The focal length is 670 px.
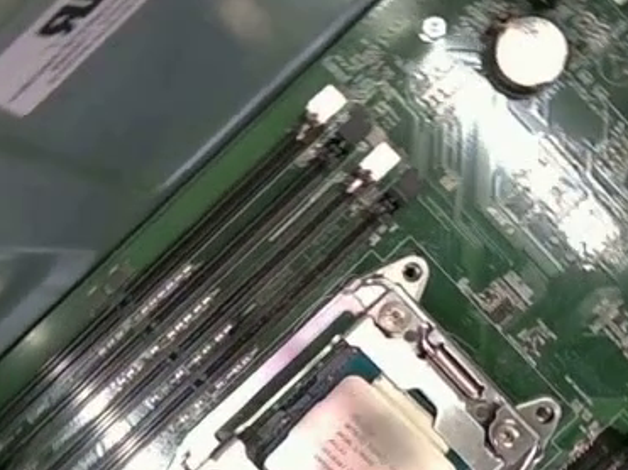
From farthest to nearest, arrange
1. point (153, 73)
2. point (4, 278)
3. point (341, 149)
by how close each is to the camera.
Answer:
point (341, 149) > point (4, 278) > point (153, 73)

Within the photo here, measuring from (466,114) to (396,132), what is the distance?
21 millimetres

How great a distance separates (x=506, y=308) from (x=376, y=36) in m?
0.086

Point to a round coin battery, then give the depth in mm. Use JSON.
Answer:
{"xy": [532, 49], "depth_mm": 190}

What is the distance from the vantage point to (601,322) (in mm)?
195

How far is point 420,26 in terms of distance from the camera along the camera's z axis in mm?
195

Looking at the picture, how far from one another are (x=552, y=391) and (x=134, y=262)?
0.126 m

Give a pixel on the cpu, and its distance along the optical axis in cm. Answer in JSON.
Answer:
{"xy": [373, 453], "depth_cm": 18.3}

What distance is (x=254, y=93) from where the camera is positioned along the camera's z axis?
0.183m

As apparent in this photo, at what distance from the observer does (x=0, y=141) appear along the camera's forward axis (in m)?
0.092

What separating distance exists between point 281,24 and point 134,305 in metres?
0.088

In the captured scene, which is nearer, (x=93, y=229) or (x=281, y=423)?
(x=93, y=229)

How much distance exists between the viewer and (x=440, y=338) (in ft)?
0.616

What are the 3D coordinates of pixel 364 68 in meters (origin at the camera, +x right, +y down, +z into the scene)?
(0.014, -0.048, 0.195)

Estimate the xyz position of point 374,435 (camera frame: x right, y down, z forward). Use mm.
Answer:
(17, 55, 184)

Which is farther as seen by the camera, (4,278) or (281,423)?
(281,423)

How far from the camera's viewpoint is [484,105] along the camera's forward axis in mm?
195

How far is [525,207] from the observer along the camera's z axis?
19.5 centimetres

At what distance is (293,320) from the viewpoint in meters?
0.191
